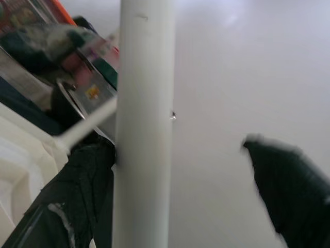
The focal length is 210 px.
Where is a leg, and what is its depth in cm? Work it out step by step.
Location: (144, 124)
Endpoints: (116, 123), (172, 125)
Size in pixels = √((172 − 116)² + (125 − 123)²) = 56 px
Actual size ≈ 2.7 cm
Distance from the camera = focal length × actual size ÷ size in pixels = 210 × 2.7 ÷ 56 = 10.1 cm
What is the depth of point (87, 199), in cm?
6.9
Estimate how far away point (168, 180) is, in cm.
10.3
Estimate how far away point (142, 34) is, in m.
0.091
